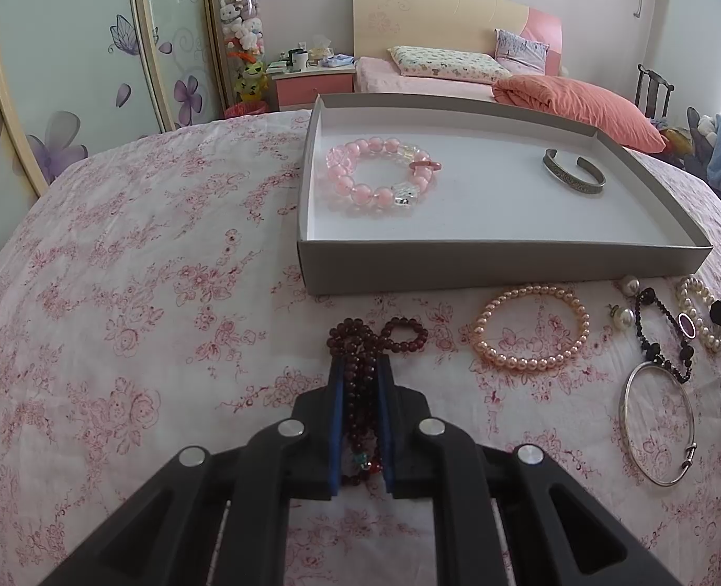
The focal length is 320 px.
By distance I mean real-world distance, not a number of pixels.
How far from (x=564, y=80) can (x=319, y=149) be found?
139.2 cm

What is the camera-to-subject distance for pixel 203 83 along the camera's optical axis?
4.677ft

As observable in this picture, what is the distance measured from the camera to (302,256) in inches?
5.16

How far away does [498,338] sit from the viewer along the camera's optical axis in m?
0.140

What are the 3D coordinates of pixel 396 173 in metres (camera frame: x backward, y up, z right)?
(-0.220, 0.086, 0.026)

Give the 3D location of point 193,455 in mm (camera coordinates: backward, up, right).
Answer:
(-62, -39, -40)

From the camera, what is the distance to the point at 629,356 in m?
0.129

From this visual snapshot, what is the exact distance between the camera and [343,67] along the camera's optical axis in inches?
58.89

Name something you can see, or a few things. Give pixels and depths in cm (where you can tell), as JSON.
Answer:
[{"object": "pink bead bracelet", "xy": [380, 171]}, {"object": "peach pearl bracelet", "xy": [531, 327]}, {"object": "dark red bead bracelet", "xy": [377, 338]}, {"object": "metal cuff", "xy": [573, 174]}, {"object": "grey tray", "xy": [508, 265], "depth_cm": 14.1}]

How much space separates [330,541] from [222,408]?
0.068 m

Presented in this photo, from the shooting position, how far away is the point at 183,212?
0.199 metres

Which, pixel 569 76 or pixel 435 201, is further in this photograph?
pixel 569 76

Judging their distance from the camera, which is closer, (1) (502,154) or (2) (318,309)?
(2) (318,309)

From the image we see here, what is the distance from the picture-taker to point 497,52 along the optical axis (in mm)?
1520

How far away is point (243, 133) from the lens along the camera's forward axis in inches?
11.07

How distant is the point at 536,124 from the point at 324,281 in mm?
299

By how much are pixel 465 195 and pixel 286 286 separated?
13.5 cm

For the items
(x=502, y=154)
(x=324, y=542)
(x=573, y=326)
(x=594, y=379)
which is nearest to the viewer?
(x=324, y=542)
